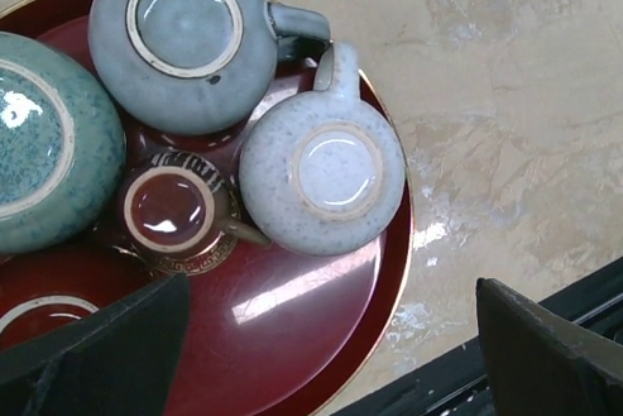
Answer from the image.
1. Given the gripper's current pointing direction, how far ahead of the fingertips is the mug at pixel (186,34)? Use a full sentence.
The mug at pixel (186,34) lies ahead of the gripper tips, along the gripper axis, by 139 millimetres.
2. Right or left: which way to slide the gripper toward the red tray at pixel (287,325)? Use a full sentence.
The side of the gripper that the red tray is on is the left.
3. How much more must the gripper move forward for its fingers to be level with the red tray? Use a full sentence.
Ignoring sideways offset, the red tray is ahead of the fingertips along the gripper's axis by 86 millimetres.
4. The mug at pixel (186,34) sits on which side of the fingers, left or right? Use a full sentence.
In the photo, the mug at pixel (186,34) is found to the left of the gripper.
